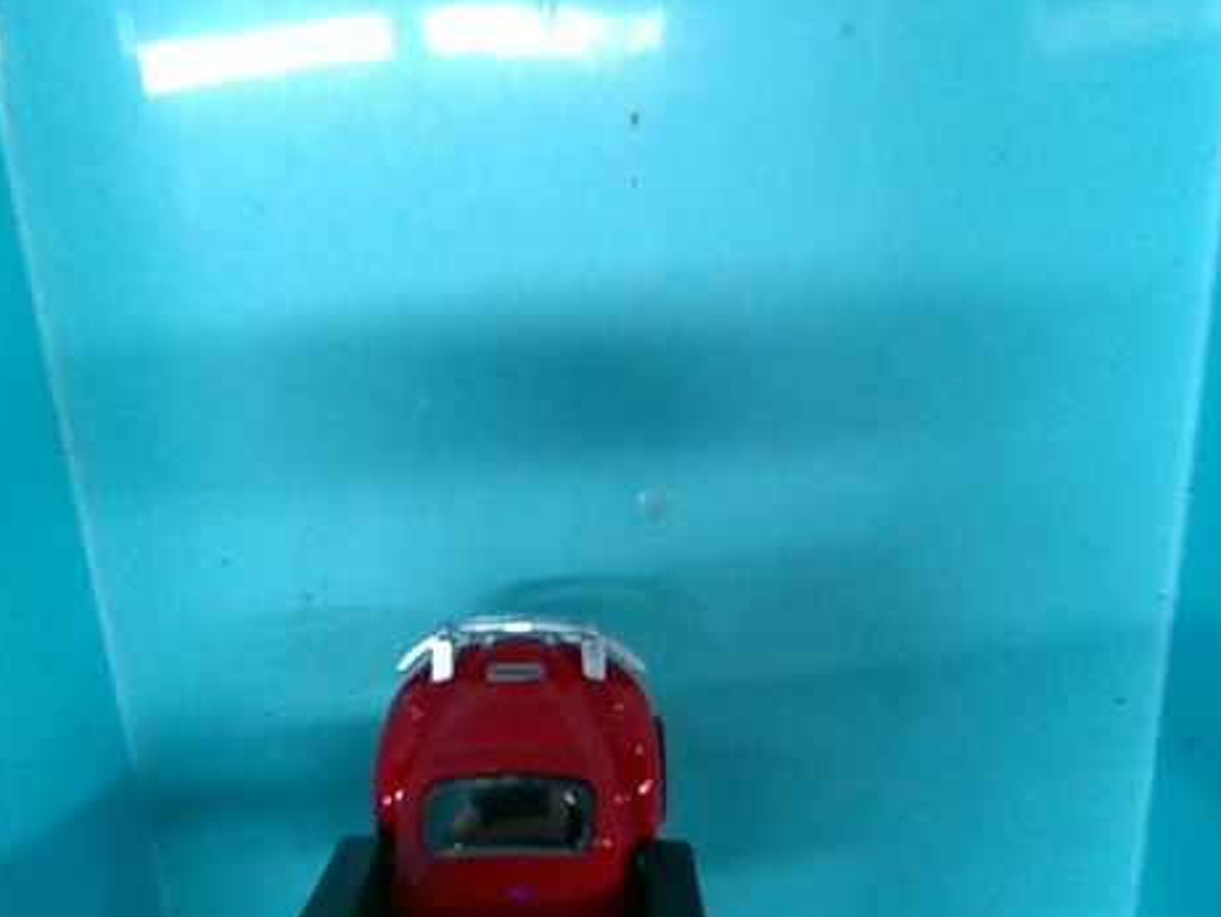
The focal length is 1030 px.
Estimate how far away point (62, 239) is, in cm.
17.8
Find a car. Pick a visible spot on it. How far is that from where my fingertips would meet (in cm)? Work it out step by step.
Where the fingertips would meet: at (520, 902), depth ≈ 16.4 cm
Car: at (519, 762), depth ≈ 15.1 cm
Forward = object depth − fingertip depth = 15.1 − 16.4 = -1.3 cm
Right of the fingertips ≈ 0.1 cm
Down from the fingertips ≈ -2.6 cm
Straight-line distance = √(forward² + right² + down²) = √((-1.3)² + 0.1² + (-2.6)²) = 2.9 cm
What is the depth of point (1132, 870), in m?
0.235
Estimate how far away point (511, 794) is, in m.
0.149
